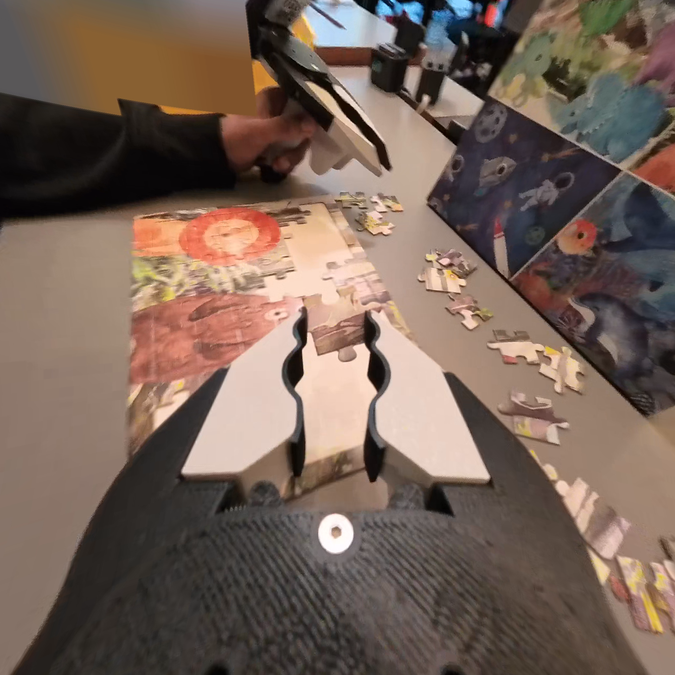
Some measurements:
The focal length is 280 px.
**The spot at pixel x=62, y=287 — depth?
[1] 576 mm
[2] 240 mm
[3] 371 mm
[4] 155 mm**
2

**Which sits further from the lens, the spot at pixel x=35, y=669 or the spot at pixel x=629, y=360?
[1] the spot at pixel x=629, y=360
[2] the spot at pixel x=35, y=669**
1

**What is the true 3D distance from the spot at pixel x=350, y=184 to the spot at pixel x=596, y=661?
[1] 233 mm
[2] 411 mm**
2

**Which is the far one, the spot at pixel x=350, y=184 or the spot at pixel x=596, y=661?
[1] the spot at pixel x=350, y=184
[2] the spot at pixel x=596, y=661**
1

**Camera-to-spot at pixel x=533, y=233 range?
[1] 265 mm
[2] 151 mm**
1

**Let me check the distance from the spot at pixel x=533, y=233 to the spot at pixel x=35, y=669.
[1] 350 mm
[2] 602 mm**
1

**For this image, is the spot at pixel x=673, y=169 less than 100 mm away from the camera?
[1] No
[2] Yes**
1

